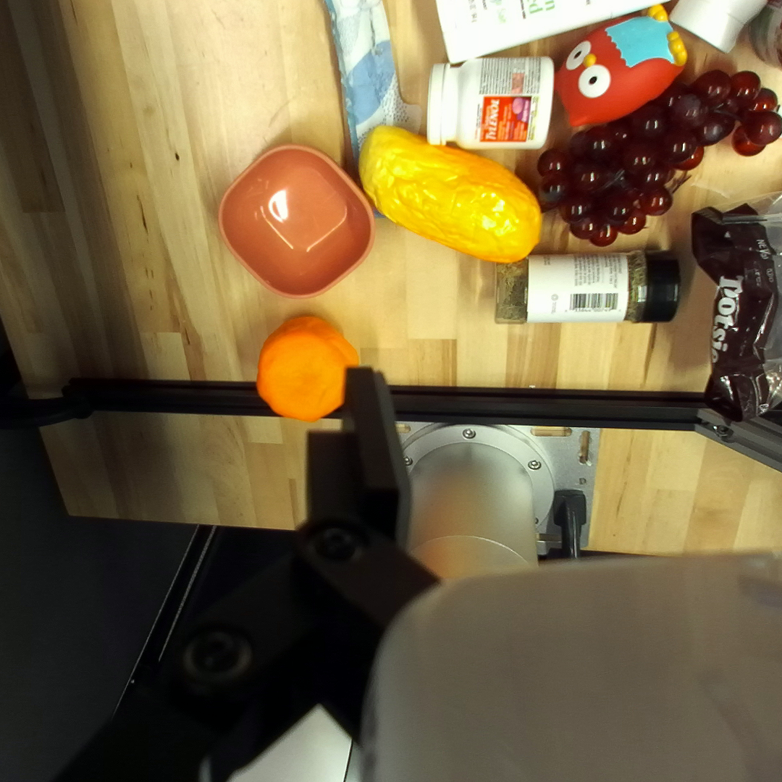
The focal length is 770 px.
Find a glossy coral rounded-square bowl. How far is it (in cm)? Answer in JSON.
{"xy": [293, 207], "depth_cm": 51.3}
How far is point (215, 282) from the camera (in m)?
0.572
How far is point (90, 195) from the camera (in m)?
0.557
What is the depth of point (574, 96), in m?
0.417
